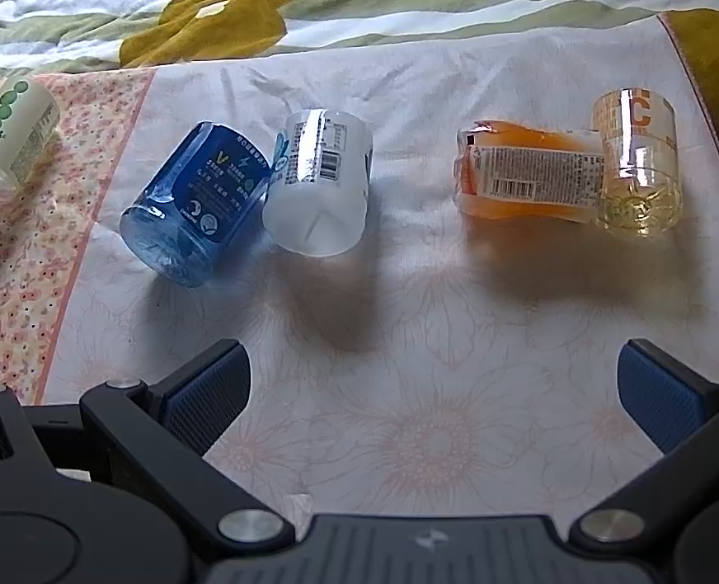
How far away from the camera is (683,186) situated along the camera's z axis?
1.206 ft

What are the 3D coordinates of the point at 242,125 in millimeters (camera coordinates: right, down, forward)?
(-89, -122, 443)

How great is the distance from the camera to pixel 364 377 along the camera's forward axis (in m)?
0.339

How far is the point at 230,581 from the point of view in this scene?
5.4 cm

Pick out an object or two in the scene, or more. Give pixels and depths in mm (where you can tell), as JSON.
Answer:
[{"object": "green-dotted white cup", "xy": [10, 133], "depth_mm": 401}, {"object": "clear yellow cup", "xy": [638, 157]}, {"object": "blue cup", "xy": [199, 203], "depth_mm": 342}, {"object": "orange cup", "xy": [525, 178], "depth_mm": 335}]

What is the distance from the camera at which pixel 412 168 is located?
407 mm

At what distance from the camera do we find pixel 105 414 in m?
0.085

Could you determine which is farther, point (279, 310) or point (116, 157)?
point (116, 157)

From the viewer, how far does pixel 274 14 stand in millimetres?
789

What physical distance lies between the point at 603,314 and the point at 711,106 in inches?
14.84

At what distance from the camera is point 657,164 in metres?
0.321

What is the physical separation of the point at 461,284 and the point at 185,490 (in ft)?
0.995

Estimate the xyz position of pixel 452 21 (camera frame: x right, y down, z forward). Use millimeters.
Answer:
(115, -343, 725)

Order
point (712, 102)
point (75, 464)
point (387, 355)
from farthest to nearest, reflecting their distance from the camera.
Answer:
point (712, 102), point (387, 355), point (75, 464)

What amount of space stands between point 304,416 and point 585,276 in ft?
0.598

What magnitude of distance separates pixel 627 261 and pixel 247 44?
604 millimetres

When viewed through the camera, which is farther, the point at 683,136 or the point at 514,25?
the point at 514,25

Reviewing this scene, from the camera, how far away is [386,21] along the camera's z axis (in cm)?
75.9
